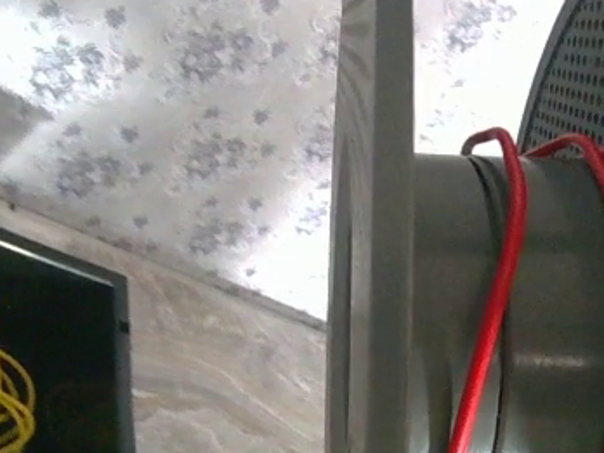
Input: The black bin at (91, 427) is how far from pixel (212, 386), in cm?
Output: 17.7 cm
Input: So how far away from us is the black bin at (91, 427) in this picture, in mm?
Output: 333 mm
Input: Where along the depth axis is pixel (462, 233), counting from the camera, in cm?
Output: 11.8 cm
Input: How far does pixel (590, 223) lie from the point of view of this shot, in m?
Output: 0.121 m
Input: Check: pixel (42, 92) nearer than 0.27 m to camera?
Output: No
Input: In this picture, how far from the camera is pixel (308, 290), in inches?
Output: 25.2 in
